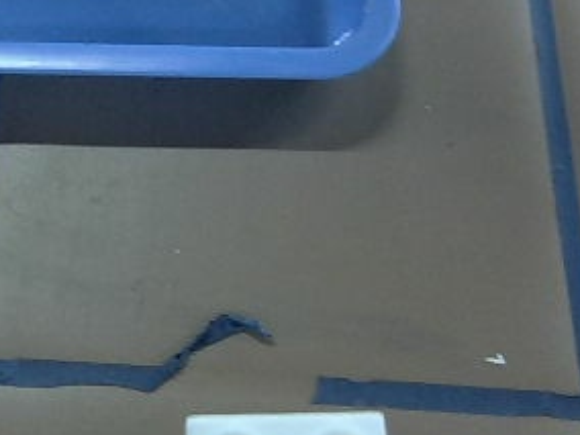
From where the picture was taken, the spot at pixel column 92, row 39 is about 40 centimetres away.
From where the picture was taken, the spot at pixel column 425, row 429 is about 35 centimetres away.
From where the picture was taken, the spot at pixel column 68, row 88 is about 39 centimetres away.
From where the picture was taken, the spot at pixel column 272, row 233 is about 38 centimetres away.
